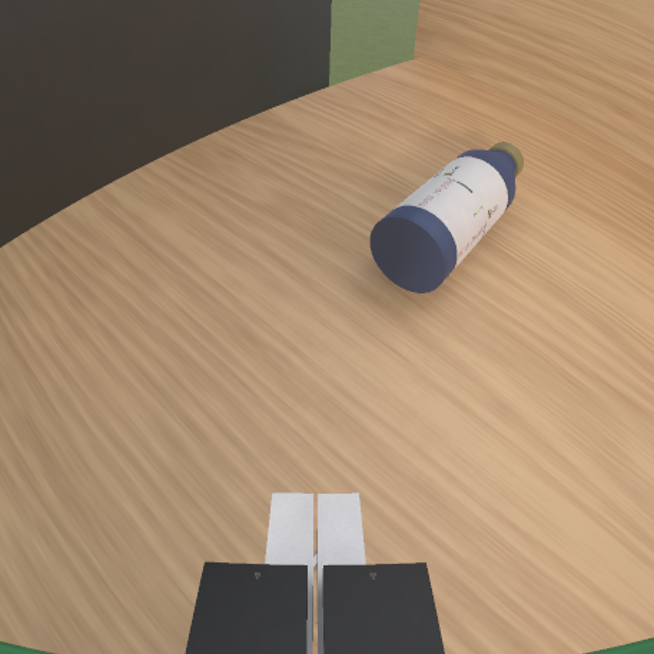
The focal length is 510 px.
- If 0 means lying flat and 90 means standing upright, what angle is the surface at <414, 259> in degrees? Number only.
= 90
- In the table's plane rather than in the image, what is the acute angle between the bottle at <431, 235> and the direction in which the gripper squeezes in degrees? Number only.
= 52
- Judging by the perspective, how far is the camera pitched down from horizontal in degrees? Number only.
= 50
